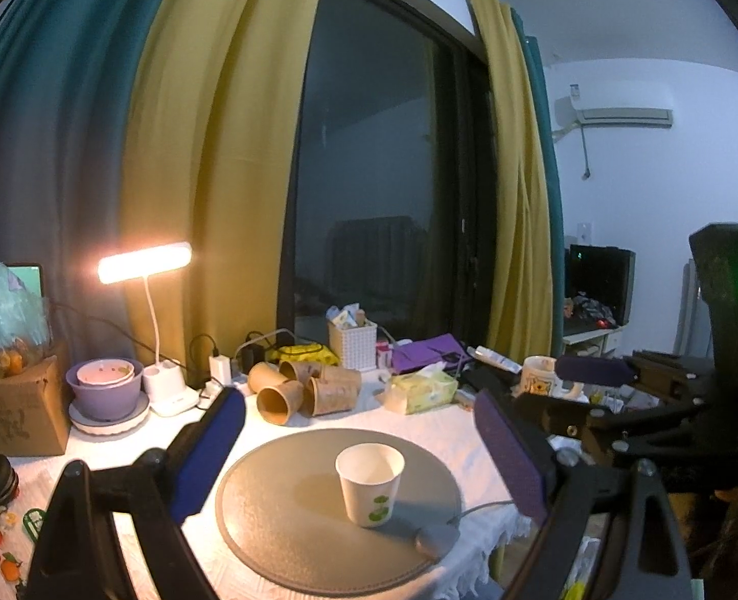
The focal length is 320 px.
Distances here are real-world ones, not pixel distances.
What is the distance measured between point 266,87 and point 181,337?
22.13 inches

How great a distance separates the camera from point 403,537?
27.3 centimetres

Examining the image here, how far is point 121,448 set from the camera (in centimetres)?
34.1

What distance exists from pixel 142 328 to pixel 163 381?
112 mm

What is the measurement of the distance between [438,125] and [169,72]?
1187 mm

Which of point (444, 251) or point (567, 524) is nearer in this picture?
point (567, 524)

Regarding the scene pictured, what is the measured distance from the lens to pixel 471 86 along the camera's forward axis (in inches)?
47.65

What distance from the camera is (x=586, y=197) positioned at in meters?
1.786

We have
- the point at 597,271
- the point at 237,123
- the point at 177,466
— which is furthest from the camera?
the point at 597,271

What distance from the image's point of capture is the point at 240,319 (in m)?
0.655

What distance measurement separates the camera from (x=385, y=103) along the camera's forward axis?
39.10 inches

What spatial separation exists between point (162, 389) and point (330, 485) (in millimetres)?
387

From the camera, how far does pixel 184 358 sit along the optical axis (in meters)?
0.568

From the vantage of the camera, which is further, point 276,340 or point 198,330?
point 276,340

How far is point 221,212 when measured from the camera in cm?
57.0

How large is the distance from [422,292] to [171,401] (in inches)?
40.10

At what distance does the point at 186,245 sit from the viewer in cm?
42.1

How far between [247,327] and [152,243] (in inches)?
11.35

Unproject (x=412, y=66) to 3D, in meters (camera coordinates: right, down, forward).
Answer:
(0.199, -1.015, 1.075)

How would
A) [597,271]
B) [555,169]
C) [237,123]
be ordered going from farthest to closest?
[597,271] > [555,169] > [237,123]

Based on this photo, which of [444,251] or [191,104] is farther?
[444,251]

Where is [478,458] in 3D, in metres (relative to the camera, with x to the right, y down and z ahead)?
(0.172, 0.244, 0.421)

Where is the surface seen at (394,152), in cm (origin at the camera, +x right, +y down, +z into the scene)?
(9.6, -54.2, 106.3)
